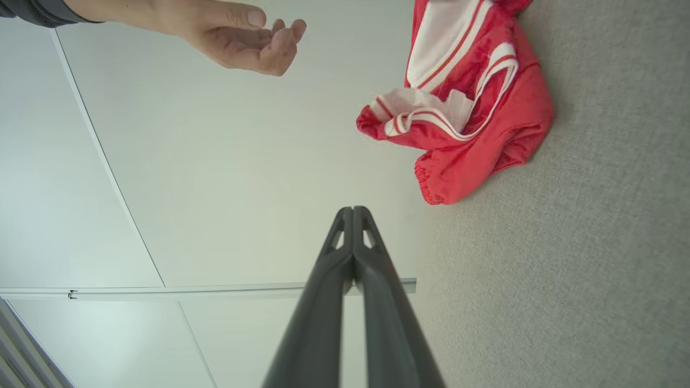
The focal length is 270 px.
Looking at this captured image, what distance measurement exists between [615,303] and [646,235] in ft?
0.116

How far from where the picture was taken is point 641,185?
3.91 inches

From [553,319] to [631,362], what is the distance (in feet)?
0.129

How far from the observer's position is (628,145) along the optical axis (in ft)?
0.335

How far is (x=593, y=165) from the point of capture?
117 mm

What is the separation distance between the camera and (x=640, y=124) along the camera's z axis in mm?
97

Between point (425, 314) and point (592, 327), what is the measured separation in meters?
0.259

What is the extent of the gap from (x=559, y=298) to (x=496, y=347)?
8.2cm

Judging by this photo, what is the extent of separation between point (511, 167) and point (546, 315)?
0.089 meters

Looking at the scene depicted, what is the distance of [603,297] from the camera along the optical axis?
0.390 feet

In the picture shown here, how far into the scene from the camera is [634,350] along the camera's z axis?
10.8cm

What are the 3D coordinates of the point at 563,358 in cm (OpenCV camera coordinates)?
(12.1, 9.2, 14.3)

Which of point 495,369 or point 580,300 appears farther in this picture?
point 495,369

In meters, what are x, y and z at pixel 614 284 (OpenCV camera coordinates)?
(0.120, 0.040, 0.114)

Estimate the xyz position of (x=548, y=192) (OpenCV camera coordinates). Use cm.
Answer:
(10.9, -0.1, 14.2)

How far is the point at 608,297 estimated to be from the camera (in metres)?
0.117

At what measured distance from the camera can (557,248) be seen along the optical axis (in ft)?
0.461

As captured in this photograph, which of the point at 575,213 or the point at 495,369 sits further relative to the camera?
the point at 495,369

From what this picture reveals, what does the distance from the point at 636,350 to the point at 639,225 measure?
0.056 meters

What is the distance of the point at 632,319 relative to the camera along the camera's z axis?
10.8cm
